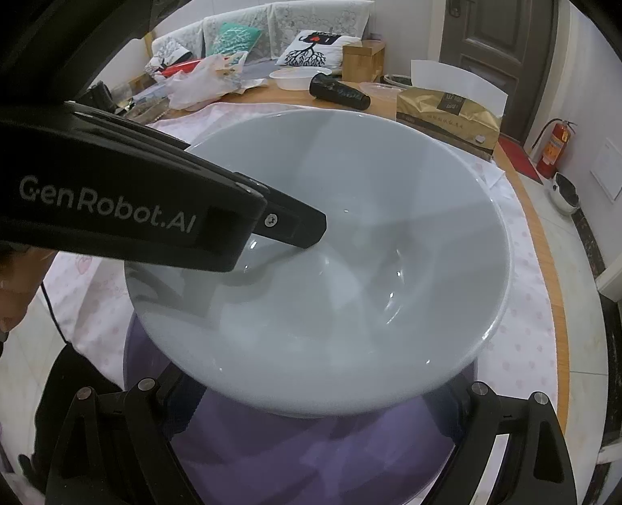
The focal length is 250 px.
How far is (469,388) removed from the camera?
6.1 cm

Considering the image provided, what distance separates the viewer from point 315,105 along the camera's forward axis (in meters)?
0.412

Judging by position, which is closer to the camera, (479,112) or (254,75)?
(479,112)

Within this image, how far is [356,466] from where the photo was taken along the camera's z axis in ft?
0.327

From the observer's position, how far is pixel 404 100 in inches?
11.61

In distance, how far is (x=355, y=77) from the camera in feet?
2.693

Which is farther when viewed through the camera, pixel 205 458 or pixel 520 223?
pixel 520 223

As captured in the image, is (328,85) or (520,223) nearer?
(520,223)

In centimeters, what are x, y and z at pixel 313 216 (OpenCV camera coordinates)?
(0.1, -1.5, 10.2)

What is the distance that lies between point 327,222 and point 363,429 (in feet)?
0.388

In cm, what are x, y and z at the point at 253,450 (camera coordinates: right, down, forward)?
(-3.4, 11.5, 10.8)

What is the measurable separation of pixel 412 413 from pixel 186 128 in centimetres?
50.6

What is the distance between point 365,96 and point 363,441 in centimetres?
46.7

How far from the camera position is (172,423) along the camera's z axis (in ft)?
0.193

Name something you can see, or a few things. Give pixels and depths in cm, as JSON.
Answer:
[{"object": "purple plate", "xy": [313, 468], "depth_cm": 10.1}]

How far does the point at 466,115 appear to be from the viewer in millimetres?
248

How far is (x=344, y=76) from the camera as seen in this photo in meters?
0.839

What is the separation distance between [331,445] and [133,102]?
0.826m
